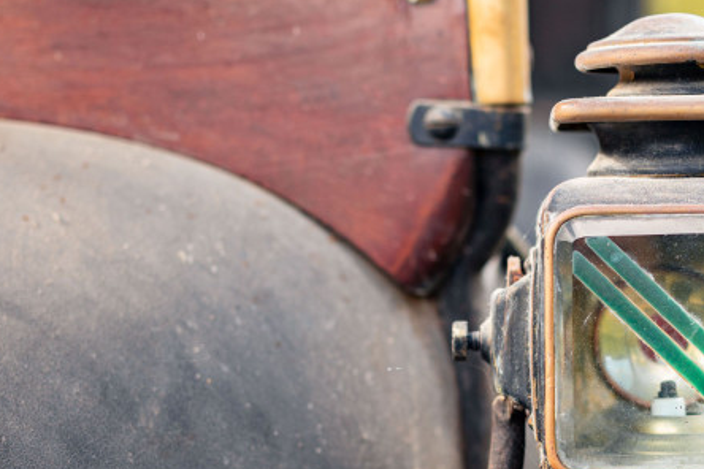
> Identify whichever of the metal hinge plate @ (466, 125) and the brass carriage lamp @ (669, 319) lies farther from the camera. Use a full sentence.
Measured from the camera, the farther of the metal hinge plate @ (466, 125) and the brass carriage lamp @ (669, 319) is the metal hinge plate.
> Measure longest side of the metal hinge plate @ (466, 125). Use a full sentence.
The estimate for the length of the metal hinge plate @ (466, 125) is 61 mm.
